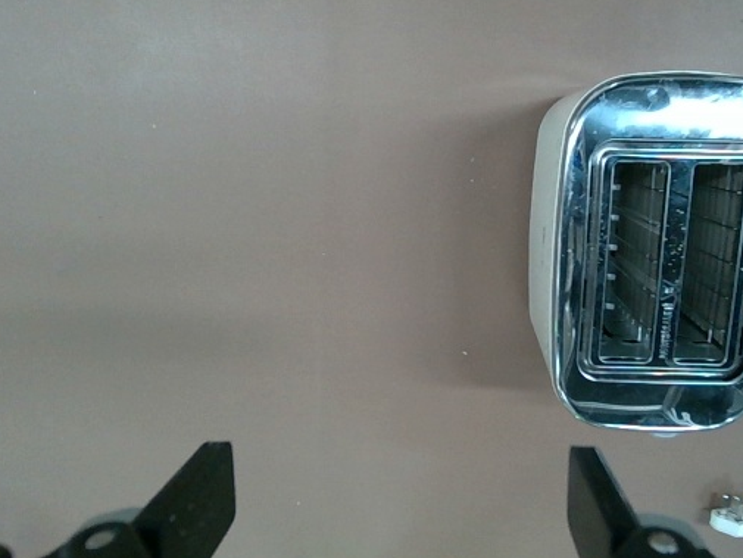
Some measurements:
Query: How far should I advance the hand so its fingertips are level with the cream toaster?
Result: 21.9 centimeters.
Query: What's the vertical misalignment between the gripper heading and the cream toaster, seen in the wrist cam?
Result: Up 2.5 centimeters.
Query: Find the left/right offset of the cream toaster relative to the tips of the gripper.
Result: Right 16.0 centimeters.
